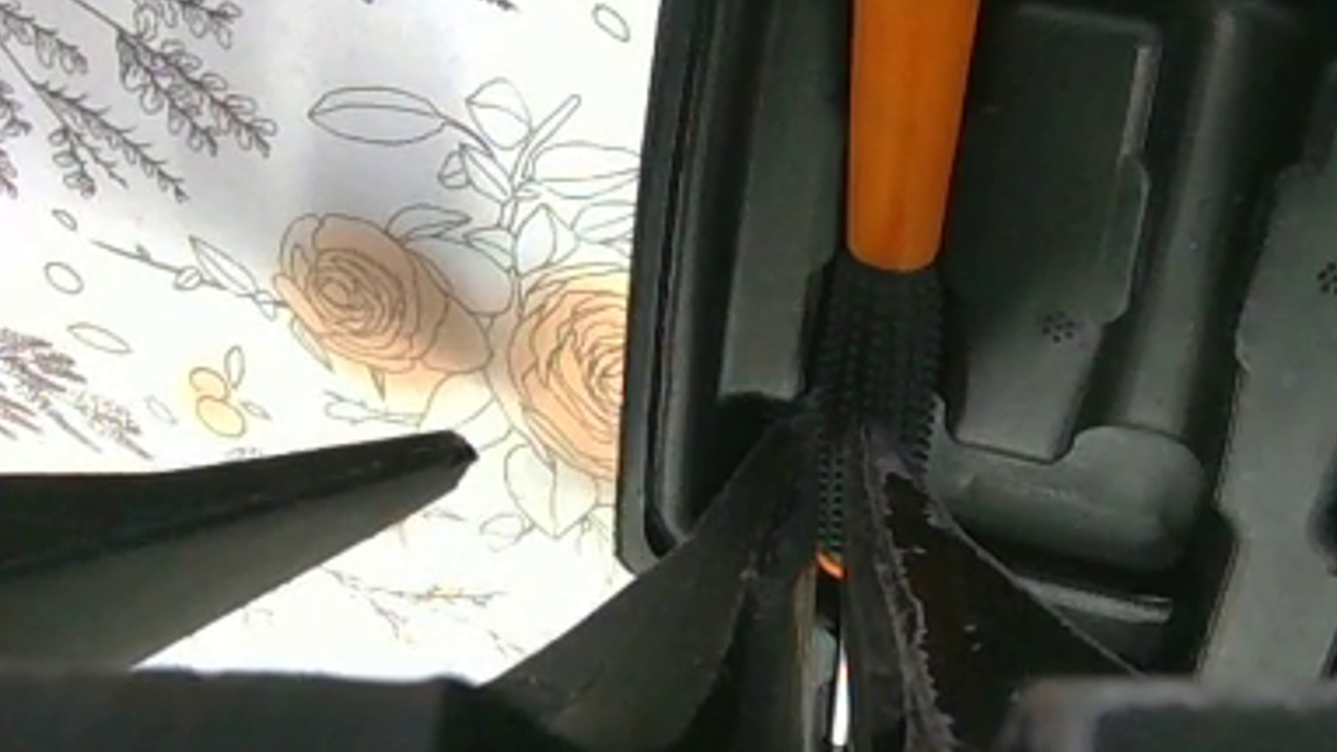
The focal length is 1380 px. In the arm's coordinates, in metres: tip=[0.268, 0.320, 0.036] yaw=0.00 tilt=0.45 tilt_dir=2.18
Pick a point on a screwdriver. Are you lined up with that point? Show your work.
Screwdriver: pixel (911, 106)
Going straight down, the gripper lands at: (898, 302)
Error right in the image ≈ 0.007 m
Error up in the image ≈ 0.039 m
Image right, in the arm's axes = (cos(yaw), sin(yaw)) = (cos(0.00), sin(0.00)) = (1.000, 0.000)
Image up, in the arm's axes = (-sin(yaw), cos(yaw)) = (0.000, 1.000)
Move = error right · image right + error up · image up = 0.007 · (1.000, 0.000) + 0.039 · (0.000, 1.000) = (0.007, 0.039) m
Goal = tip + move = (0.268, 0.320) + (0.007, 0.039) = (0.275, 0.359) m
Length of the move = √(0.007² + 0.039²) = 0.040 m
Lined up (within 0.02 m)? 0.040 ≥ 0.02, so no
